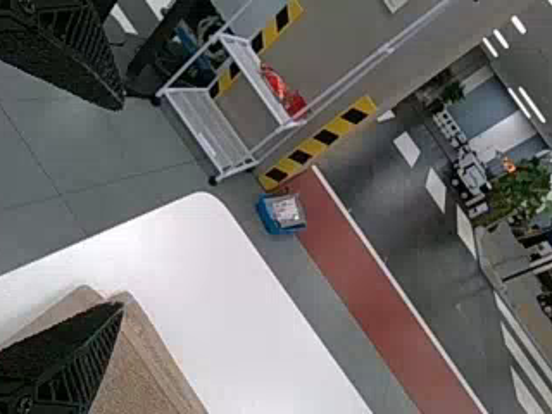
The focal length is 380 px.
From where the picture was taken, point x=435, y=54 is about one hundred seventy-three centimetres away.
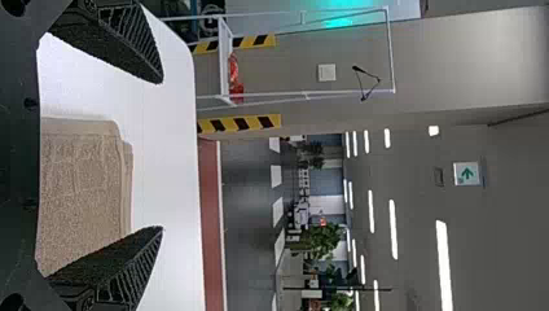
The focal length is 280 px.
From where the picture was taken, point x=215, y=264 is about two hundred eighty-seven centimetres away.
